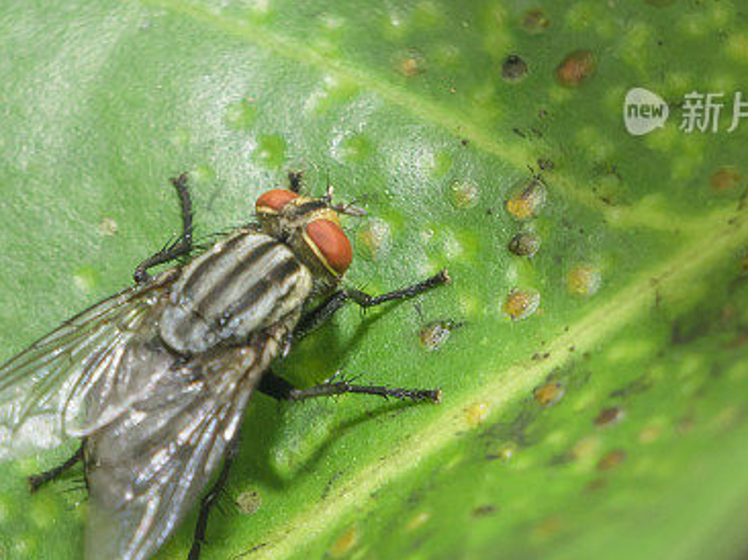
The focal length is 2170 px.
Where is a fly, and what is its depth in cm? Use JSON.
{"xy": [174, 375], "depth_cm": 6.2}
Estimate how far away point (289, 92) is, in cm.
5.7
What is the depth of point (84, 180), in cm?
5.7
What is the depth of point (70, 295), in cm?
5.7
